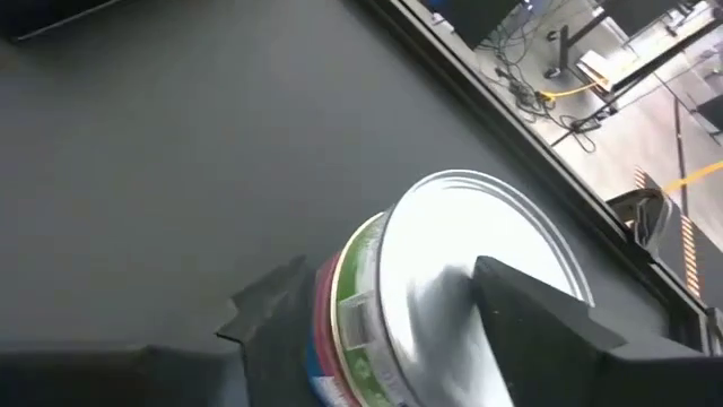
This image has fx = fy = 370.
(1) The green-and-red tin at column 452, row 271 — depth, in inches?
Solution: Roughly 4.1 inches
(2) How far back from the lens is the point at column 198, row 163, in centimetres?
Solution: Roughly 16.1 centimetres
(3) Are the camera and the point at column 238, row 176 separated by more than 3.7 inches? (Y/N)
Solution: Y
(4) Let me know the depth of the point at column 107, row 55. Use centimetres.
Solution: Roughly 16.1 centimetres
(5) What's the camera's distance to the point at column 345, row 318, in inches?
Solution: Roughly 4.1 inches
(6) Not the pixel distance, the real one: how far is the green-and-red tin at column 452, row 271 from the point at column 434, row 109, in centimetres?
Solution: Roughly 18.3 centimetres
